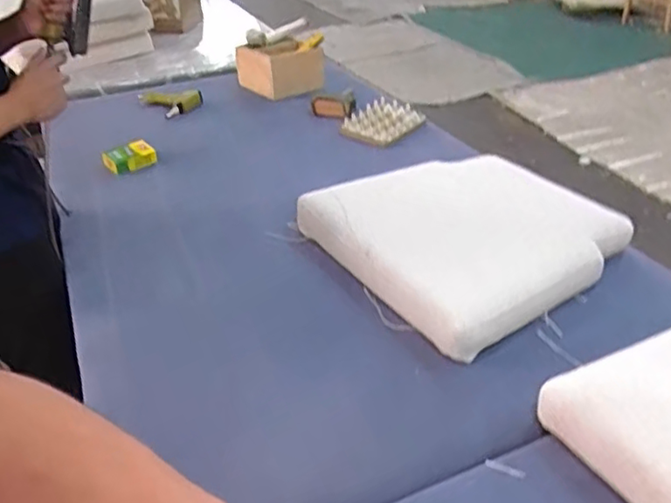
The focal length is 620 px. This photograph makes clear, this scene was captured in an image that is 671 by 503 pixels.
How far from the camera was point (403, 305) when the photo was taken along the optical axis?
1.039 meters

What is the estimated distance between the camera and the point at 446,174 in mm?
1258

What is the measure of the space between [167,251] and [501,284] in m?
0.664

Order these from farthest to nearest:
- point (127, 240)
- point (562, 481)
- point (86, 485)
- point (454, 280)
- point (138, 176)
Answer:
point (138, 176), point (127, 240), point (454, 280), point (562, 481), point (86, 485)

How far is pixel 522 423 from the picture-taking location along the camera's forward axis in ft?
2.757

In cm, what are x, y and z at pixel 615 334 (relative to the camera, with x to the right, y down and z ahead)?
(45.5, 13.4, 100.3)

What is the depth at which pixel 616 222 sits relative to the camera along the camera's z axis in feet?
3.712

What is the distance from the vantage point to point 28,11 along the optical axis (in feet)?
3.597

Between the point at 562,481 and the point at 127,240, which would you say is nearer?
the point at 562,481

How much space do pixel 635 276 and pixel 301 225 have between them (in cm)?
62.5

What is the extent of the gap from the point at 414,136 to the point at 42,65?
92.8 centimetres

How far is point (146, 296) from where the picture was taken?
1137 millimetres

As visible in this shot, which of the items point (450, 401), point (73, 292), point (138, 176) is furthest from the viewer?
point (138, 176)

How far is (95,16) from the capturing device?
206.4 centimetres

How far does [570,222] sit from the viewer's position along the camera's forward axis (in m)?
1.099

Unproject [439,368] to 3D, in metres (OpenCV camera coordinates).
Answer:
(0.156, 0.174, 0.922)

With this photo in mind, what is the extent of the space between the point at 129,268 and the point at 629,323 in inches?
36.15

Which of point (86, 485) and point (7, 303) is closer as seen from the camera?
point (86, 485)

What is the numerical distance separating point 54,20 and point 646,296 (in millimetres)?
1178

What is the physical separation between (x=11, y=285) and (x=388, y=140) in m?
0.960

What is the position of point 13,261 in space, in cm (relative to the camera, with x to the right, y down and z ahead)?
(-58.6, 1.8, 112.3)

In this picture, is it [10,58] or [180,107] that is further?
[180,107]

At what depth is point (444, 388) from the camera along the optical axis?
890 mm
